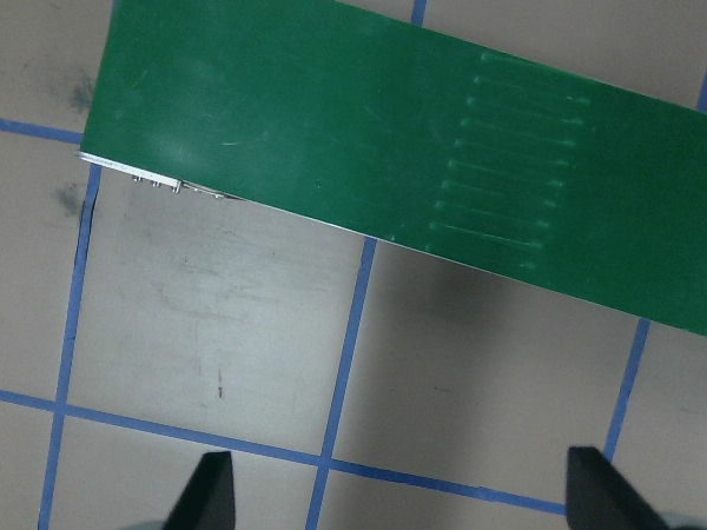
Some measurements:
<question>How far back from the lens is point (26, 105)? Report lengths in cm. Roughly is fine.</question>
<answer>46 cm</answer>
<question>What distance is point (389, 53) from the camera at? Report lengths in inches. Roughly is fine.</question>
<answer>15 in</answer>
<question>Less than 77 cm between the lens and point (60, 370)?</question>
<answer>Yes</answer>
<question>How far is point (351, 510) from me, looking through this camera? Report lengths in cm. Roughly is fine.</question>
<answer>49 cm</answer>
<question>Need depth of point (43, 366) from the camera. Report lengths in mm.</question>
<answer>481 mm</answer>
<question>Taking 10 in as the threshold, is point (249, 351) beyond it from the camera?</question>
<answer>Yes</answer>
